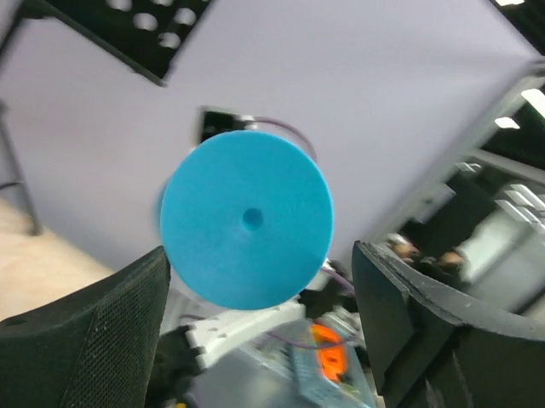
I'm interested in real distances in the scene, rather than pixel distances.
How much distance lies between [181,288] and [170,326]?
142 millimetres

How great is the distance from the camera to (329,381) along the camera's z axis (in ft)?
2.91

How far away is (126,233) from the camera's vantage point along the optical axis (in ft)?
2.88

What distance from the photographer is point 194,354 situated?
1.908ft

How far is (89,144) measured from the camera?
0.81 metres

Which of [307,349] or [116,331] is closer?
[116,331]

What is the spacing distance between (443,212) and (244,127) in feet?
2.35

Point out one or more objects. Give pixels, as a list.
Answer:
- blue wine glass [239, 246]

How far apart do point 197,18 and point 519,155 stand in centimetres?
470.7

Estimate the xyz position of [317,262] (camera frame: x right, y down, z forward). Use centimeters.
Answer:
(1.5, 2.0, 12.6)

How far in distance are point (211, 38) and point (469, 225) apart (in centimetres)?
73.3

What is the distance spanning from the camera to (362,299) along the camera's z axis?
0.13 meters

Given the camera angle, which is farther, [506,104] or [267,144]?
[506,104]

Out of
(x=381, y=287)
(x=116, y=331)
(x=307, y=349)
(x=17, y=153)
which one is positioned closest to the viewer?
(x=116, y=331)

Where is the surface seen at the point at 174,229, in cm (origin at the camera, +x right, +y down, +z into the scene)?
(-3.3, 0.9, 12.4)

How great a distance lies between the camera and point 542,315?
386.6 cm

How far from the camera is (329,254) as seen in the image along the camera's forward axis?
890 millimetres

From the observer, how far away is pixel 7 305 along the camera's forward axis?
0.60 m
